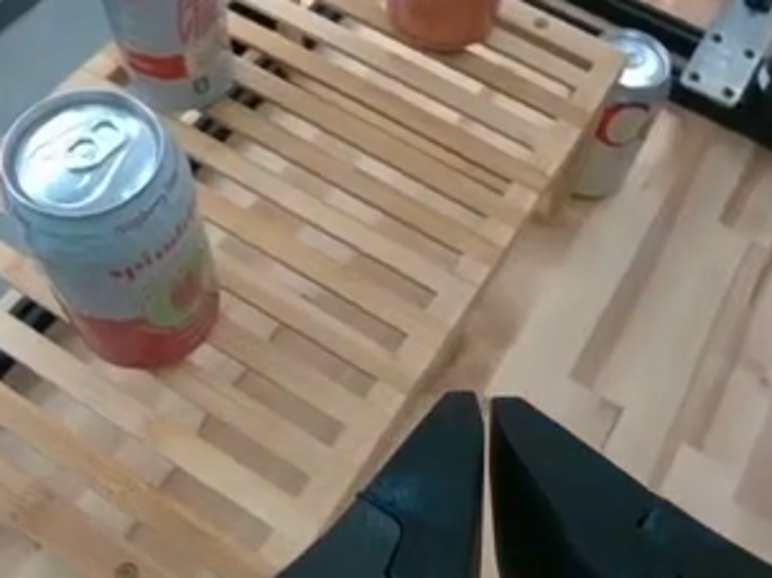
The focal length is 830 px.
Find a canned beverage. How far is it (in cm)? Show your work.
Pixel: (100, 189)
Edges: (44, 266), (195, 186)
Span in the image = √((195 - 44)² + (266 - 186)²) = 171 px
Actual span ≈ 5.8 cm
Depth = focal length × actual span / span in the image = 830 × 5.8 / 171 = 28.2 cm
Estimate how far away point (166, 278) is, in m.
0.31
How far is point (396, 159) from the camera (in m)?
0.44
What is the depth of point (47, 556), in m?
0.49
